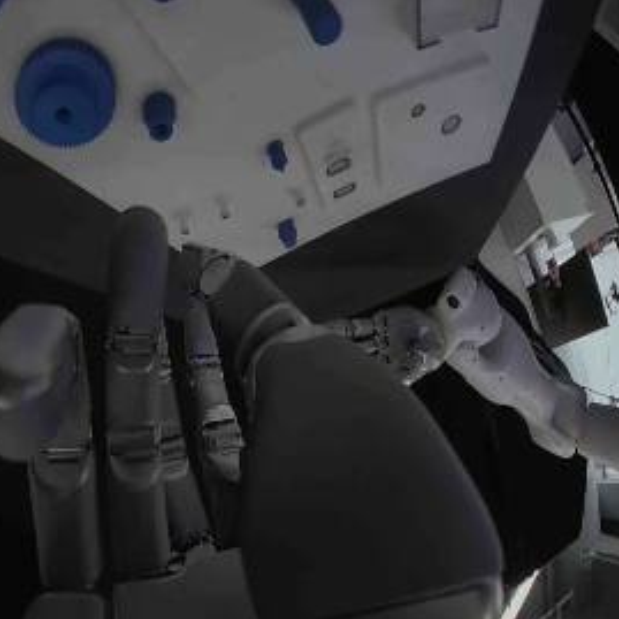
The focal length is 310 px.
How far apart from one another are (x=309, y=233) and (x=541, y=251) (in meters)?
1.676

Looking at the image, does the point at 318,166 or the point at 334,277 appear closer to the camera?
the point at 318,166

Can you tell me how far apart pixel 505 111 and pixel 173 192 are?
13.51 inches

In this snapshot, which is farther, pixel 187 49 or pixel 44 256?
pixel 44 256

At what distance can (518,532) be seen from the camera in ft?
3.268

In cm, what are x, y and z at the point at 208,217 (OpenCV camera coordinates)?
(-10.0, -7.6, 29.6)

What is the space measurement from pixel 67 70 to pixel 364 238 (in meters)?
0.399

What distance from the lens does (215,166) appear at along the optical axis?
0.246 meters

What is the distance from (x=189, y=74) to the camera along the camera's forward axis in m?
0.164

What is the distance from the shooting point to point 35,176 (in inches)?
6.54

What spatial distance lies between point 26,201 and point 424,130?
353 mm

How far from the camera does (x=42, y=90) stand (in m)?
0.114

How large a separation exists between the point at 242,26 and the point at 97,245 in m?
0.219

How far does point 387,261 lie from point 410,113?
1.020ft

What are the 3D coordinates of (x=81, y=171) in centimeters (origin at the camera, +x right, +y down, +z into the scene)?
(-16.7, -9.0, 18.5)

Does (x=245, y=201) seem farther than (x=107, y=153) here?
Yes

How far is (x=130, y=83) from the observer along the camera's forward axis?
0.509ft

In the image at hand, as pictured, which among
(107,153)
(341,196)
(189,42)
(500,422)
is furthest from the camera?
(500,422)

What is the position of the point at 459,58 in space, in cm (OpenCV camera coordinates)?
(12.7, -17.0, 21.7)

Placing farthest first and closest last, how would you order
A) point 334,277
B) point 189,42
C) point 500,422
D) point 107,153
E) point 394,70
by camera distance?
point 500,422 → point 334,277 → point 394,70 → point 107,153 → point 189,42

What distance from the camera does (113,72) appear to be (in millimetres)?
144

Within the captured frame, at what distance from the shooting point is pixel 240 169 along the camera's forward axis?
0.259 meters

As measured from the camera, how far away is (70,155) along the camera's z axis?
17.0 cm
